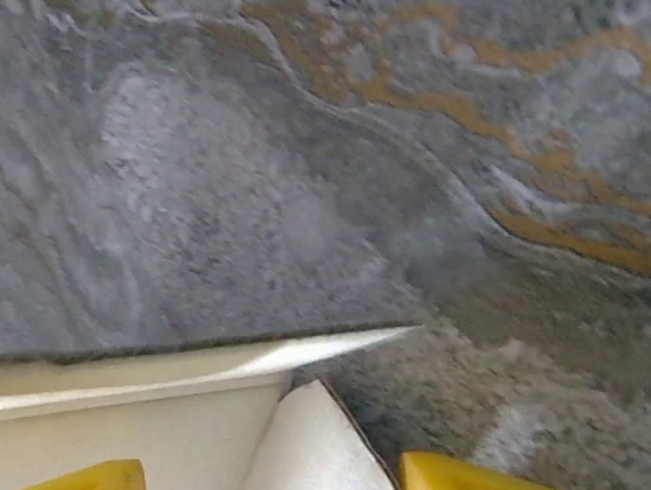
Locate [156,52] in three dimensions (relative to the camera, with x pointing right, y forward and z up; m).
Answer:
(-0.035, 0.124, 0.040)

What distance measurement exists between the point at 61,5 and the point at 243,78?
0.211 ft

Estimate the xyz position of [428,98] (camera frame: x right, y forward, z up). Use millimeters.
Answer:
(15, 90, 21)

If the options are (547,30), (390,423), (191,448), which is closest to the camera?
(547,30)

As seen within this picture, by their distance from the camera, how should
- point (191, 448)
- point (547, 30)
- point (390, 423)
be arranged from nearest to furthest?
point (547, 30), point (390, 423), point (191, 448)

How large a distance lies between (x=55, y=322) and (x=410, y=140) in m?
0.13

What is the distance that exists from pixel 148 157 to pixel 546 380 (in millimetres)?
92

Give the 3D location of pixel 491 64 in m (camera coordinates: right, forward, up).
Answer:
(0.022, 0.084, 0.024)

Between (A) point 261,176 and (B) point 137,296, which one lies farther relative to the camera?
(B) point 137,296

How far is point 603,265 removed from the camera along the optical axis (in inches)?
3.16

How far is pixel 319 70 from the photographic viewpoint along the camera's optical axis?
10.1 cm

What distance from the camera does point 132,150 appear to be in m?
0.14

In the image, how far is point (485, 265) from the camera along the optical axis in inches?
3.54

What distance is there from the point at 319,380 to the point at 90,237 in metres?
0.08

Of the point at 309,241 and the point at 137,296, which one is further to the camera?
the point at 137,296

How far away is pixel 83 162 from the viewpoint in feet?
0.49

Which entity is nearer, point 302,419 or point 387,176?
point 387,176

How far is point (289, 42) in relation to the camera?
10.3 centimetres

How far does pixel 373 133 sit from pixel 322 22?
0.79 inches

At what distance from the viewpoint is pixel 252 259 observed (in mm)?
119

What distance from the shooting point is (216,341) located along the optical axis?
13.1cm

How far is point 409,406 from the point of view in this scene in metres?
0.10
